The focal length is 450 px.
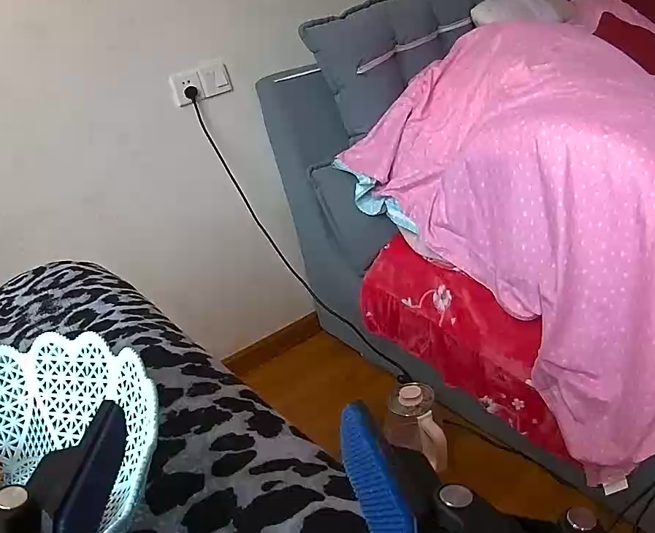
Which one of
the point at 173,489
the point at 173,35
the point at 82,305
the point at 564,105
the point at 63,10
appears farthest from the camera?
the point at 173,35

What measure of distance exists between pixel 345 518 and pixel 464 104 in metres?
1.07

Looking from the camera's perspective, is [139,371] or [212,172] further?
[212,172]

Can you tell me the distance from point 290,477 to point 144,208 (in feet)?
3.75

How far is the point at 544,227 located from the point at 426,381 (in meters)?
0.56

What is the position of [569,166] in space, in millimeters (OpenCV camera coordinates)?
(420, -171, 675)

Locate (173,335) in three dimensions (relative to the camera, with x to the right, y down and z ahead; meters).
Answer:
(-0.121, 0.055, 0.337)

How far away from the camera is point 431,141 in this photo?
1.07 metres

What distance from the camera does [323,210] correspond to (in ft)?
4.30

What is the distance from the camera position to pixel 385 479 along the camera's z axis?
0.09 metres

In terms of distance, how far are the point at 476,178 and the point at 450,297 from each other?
0.28 m

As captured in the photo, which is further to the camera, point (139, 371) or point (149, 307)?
point (149, 307)

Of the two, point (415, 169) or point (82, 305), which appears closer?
point (82, 305)

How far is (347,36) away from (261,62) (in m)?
0.29

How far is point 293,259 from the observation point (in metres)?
1.49

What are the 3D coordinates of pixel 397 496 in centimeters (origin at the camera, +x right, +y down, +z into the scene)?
(1.6, 4.5, 8.1)

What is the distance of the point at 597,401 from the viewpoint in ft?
2.24

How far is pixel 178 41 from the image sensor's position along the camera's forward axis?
1146 mm

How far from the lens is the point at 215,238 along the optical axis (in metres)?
1.33

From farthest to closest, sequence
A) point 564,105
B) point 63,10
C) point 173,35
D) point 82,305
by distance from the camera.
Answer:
point 173,35
point 63,10
point 564,105
point 82,305

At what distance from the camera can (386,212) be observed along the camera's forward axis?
1175mm

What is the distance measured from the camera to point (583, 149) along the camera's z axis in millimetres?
652

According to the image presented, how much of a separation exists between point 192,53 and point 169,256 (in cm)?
61.5
